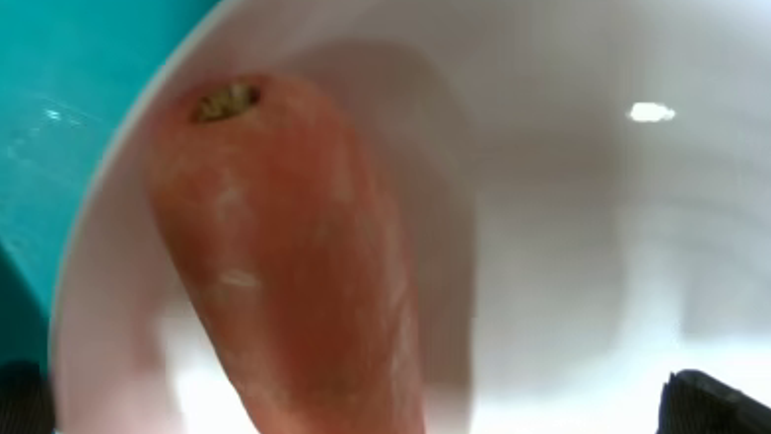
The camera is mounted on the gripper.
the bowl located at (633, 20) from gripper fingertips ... 6.9 centimeters
